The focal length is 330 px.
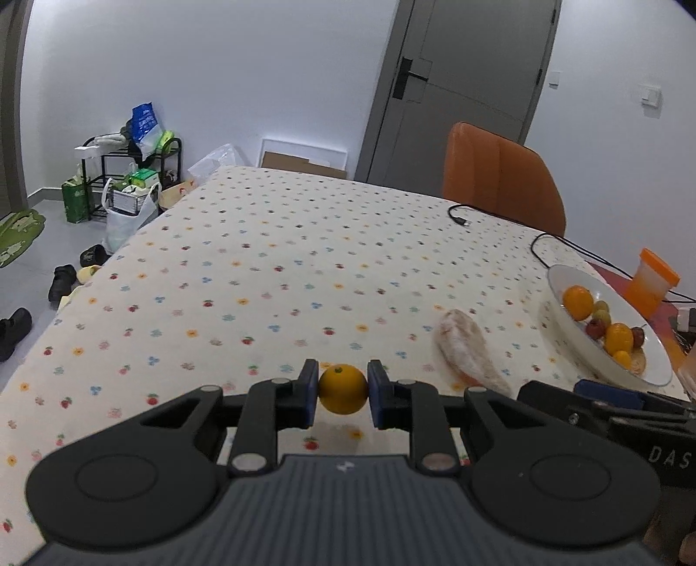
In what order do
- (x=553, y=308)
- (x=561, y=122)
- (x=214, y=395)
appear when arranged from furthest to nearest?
(x=561, y=122) > (x=553, y=308) > (x=214, y=395)

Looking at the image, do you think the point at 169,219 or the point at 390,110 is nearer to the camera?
the point at 169,219

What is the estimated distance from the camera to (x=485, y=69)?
4.194 ft

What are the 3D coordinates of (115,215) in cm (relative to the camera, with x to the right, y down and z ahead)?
(-111.6, -36.6, 125.3)

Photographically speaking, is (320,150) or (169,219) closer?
(169,219)

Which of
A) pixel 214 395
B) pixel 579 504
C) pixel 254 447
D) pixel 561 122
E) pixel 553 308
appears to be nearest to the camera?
pixel 579 504

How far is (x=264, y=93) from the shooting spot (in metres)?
1.39

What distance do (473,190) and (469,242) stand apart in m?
0.25

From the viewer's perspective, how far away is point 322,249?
31.0cm

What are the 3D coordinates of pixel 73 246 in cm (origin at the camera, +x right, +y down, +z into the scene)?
(-149.6, -24.8, 130.2)

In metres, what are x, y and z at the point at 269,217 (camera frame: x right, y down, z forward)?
(-0.083, -0.081, 0.344)

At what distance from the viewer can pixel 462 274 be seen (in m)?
0.33

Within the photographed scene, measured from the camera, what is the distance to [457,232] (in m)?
0.43

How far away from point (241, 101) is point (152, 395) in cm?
167.6

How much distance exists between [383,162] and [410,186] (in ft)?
0.65

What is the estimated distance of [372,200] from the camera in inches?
17.93

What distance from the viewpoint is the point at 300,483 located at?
53 millimetres

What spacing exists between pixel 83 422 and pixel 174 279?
13.4 centimetres

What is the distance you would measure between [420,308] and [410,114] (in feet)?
4.98

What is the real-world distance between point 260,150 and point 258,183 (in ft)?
4.27

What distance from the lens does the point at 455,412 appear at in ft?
0.31

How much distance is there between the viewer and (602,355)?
211 millimetres

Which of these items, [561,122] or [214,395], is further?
[561,122]
